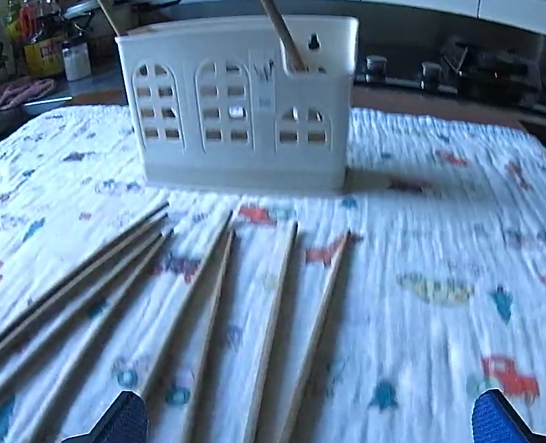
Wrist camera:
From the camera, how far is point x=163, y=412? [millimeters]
187 millimeters.
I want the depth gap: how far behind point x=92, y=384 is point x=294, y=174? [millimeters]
144 millimeters.
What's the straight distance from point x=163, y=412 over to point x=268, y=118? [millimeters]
226 millimeters.
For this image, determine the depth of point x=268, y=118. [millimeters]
320 millimeters.
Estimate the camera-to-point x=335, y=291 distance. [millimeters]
253 millimeters.
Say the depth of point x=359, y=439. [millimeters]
171 millimeters.
